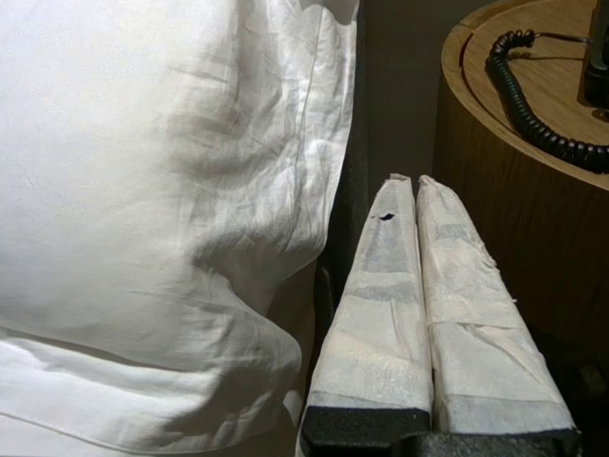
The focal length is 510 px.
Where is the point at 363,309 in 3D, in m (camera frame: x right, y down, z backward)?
(0.011, 0.015, -0.090)

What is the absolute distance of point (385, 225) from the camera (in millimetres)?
111

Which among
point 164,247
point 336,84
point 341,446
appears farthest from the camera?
point 336,84

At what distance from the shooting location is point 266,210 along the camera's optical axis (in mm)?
326

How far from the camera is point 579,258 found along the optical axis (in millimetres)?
346

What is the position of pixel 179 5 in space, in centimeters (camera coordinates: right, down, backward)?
(-7.8, -14.3, -33.4)

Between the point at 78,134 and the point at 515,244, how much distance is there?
0.312 metres

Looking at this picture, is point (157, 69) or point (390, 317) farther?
point (157, 69)

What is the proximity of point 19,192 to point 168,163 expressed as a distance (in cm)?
7.2

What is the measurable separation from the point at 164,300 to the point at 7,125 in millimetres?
127

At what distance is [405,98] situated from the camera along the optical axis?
0.780 m

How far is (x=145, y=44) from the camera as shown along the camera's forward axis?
317mm

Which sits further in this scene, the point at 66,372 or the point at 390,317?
the point at 66,372

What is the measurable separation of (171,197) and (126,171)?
0.086ft

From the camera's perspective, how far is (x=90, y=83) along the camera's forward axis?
0.982 feet

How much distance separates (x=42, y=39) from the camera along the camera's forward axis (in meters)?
0.314

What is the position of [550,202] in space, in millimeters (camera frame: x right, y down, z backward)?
(174, -18, -337)

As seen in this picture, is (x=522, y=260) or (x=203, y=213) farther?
(x=522, y=260)

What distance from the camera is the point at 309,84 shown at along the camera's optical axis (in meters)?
0.391

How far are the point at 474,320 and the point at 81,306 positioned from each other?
0.226 m

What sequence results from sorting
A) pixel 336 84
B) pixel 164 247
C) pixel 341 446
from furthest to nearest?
pixel 336 84, pixel 164 247, pixel 341 446

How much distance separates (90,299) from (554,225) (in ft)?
0.979

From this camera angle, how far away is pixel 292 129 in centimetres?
37.4
